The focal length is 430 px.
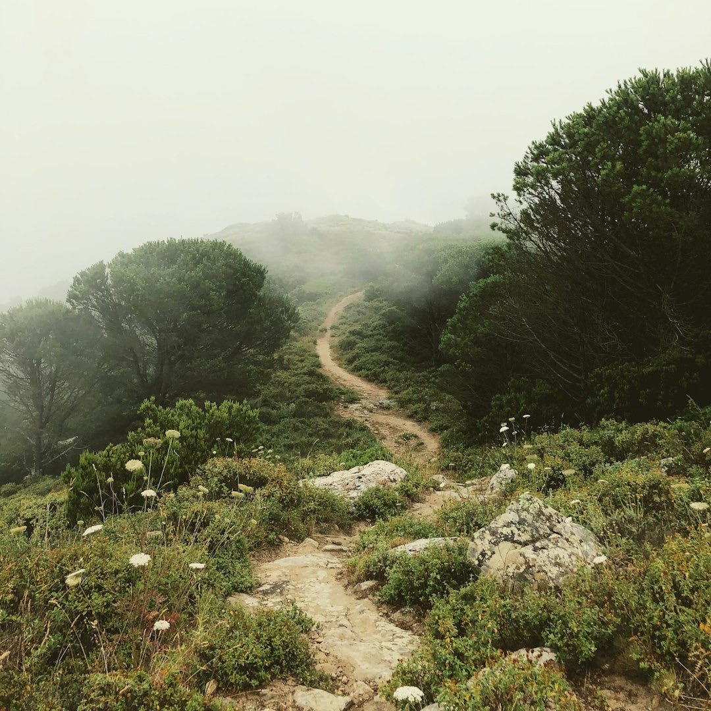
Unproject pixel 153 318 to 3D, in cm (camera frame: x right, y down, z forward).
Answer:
(-950, -172, 2012)

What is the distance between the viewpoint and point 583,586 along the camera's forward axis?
374cm

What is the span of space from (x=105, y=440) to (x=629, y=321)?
2076cm

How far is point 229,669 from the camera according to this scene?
341 cm

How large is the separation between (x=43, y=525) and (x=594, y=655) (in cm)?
866

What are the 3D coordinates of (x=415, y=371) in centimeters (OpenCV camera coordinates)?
(396, 106, 2811)

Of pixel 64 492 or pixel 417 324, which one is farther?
pixel 417 324

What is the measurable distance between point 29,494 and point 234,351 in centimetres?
1020

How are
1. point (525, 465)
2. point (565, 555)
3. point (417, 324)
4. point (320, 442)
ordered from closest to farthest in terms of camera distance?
1. point (565, 555)
2. point (525, 465)
3. point (320, 442)
4. point (417, 324)

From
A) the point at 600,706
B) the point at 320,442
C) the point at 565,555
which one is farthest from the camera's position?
the point at 320,442

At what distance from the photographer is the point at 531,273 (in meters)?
13.9

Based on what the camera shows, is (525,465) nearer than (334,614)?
No

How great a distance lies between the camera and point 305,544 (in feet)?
24.3

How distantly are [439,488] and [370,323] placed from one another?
27.5 m

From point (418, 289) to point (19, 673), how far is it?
3293cm

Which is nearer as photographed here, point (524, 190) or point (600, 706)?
point (600, 706)

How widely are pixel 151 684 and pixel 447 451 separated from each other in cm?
1309

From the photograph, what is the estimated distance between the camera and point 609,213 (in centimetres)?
1135

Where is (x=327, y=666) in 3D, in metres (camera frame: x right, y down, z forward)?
(-0.25, 2.80, 3.84)

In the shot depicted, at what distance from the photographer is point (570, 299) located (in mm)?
12930

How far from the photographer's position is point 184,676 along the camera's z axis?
3.27 metres

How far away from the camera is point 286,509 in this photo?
822 cm

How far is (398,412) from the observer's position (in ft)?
74.5
